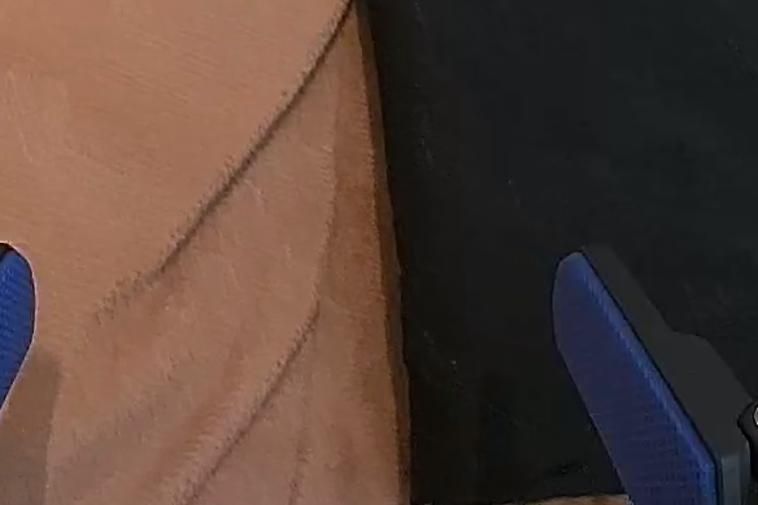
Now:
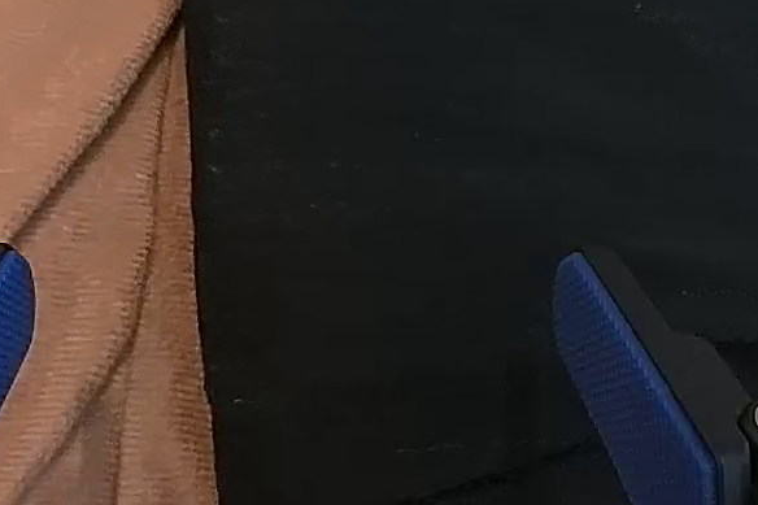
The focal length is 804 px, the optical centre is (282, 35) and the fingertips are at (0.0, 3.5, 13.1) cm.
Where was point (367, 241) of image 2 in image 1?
[533, 224]
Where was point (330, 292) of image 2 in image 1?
[507, 268]
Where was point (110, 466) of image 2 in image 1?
[297, 433]
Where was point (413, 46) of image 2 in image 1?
[557, 53]
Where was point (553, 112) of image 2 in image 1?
[660, 129]
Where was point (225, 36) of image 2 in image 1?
[409, 24]
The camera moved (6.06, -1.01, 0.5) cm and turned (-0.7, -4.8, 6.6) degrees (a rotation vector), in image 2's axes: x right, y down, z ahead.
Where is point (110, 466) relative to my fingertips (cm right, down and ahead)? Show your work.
Same point in image 1: (297, 433)
Lens distortion: too large to triangulate
Depth by eye ≈ 14.7 cm
Right of the camera ≈ -3.6 cm
Down from the camera ≈ 9.0 cm
From the fingertips = (right, down, depth) − fingertips = (-3.6, 9.0, 14.7) − (0.0, 3.5, 13.1) = (-3.6, 5.5, 1.6) cm
Between the fingers? no
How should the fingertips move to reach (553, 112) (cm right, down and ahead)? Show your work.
Same point in image 1: (660, 129)
Lens distortion: too large to triangulate
Depth by eye ≈ 19.7 cm
Right of the camera ≈ 6.9 cm
Down from the camera ≈ 2.0 cm
From the fingertips = (right, down, depth) − fingertips = (6.9, 2.0, 19.7) − (0.0, 3.5, 13.1) = (6.9, -1.5, 6.6) cm
Between the fingers? no
